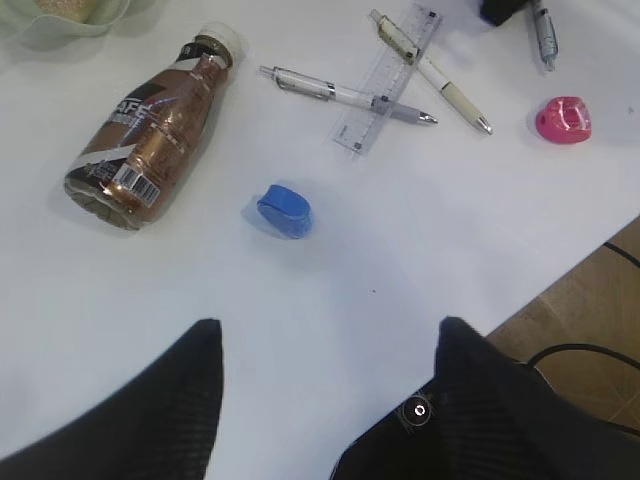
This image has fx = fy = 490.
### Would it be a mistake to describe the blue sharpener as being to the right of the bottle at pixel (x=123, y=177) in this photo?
no

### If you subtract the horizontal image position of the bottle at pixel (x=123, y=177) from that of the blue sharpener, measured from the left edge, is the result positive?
yes

